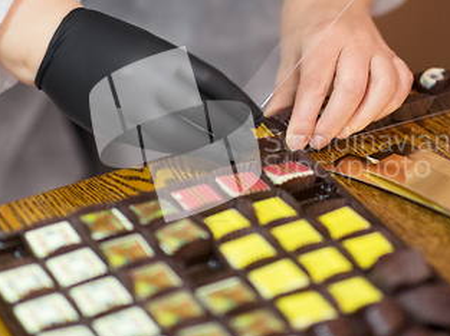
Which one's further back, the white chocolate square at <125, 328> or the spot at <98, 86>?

the spot at <98, 86>

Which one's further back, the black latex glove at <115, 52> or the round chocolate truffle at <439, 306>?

the black latex glove

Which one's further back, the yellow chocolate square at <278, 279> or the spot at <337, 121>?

the spot at <337, 121>

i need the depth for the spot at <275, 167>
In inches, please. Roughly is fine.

26 inches

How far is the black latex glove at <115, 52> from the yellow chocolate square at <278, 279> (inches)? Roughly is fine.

8 inches

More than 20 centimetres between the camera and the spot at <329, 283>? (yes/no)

yes

